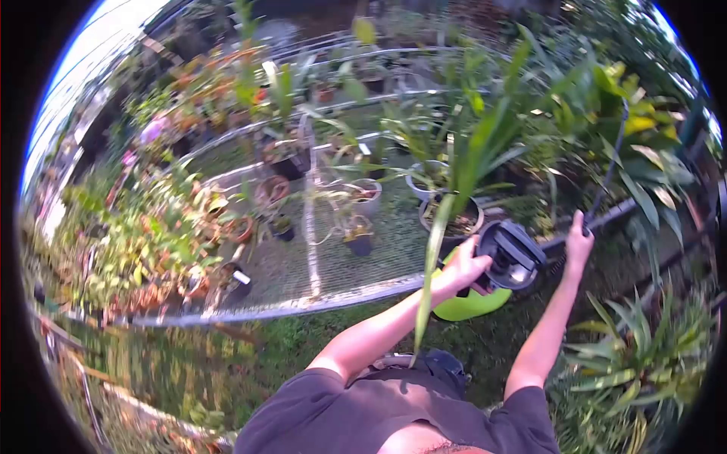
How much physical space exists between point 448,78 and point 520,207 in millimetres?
1237

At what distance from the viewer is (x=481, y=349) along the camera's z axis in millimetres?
1241

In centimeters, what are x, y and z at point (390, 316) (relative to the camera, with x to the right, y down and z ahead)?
(2.3, 14.7, 39.0)

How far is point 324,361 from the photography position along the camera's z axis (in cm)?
34.9

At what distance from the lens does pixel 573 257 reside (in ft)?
1.102

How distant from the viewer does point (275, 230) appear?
952 mm

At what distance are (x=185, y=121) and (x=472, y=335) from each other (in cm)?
263.2

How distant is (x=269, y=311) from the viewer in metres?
0.818

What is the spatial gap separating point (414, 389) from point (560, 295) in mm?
329

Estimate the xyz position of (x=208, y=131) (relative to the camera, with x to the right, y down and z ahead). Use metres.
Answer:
(-1.419, -0.851, 1.447)

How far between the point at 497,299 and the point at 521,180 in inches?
30.61

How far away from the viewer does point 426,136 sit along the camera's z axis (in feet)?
3.309

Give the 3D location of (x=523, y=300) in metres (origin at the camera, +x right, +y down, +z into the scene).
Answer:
(0.929, 0.429, 1.224)

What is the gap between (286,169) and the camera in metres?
1.044

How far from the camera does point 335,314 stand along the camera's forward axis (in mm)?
1477

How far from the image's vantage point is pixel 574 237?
34.0cm
